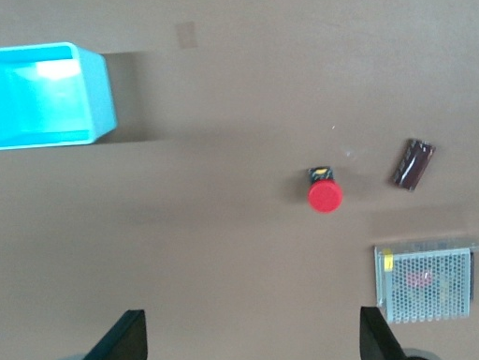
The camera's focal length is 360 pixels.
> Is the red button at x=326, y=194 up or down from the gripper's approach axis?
Up.
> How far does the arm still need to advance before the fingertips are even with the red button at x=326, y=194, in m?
0.243 meters.
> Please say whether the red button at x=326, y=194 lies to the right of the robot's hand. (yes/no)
Yes.
